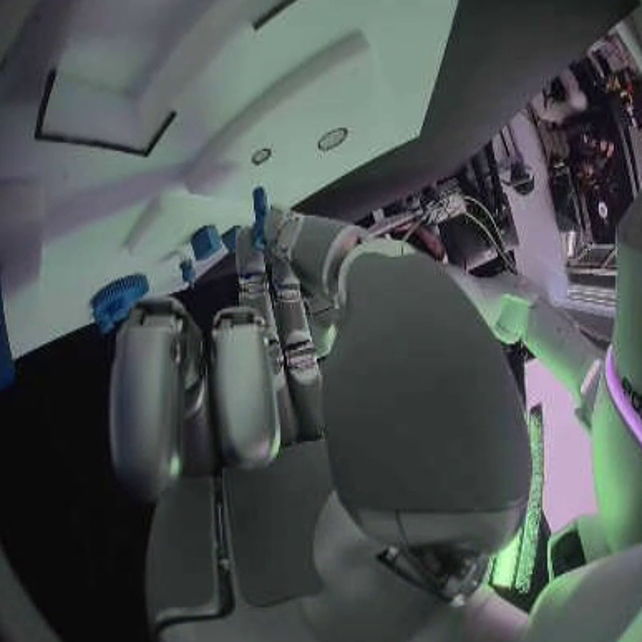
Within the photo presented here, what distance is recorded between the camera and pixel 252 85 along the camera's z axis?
7.0cm

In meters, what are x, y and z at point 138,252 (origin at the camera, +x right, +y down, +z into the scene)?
(-0.146, -0.041, 0.141)

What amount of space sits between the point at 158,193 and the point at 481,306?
0.496m

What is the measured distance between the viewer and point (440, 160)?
1.085 feet

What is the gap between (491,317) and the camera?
1.259 ft

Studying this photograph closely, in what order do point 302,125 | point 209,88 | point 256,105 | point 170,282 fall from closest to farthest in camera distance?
1. point 209,88
2. point 256,105
3. point 302,125
4. point 170,282

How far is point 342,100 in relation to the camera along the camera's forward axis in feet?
0.332

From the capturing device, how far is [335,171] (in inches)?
8.14

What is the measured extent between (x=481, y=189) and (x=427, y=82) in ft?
1.717

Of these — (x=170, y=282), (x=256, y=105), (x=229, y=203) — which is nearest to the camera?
(x=256, y=105)

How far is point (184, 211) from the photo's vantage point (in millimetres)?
131

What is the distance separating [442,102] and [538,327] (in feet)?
1.464

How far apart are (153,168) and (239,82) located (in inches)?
2.16

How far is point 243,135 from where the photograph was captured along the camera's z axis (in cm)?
9.2

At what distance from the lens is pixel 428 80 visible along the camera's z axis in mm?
106

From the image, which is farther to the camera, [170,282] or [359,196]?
[359,196]

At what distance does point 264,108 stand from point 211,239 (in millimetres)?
104

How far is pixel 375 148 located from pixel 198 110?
17.3cm

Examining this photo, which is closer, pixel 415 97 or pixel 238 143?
pixel 238 143

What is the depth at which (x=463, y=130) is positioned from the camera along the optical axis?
0.717ft

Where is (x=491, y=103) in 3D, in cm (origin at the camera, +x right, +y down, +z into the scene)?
(19.0, -19.6, 15.7)

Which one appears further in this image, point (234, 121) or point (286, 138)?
point (286, 138)

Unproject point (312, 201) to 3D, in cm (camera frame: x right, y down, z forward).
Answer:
(-1.2, -12.5, 27.7)
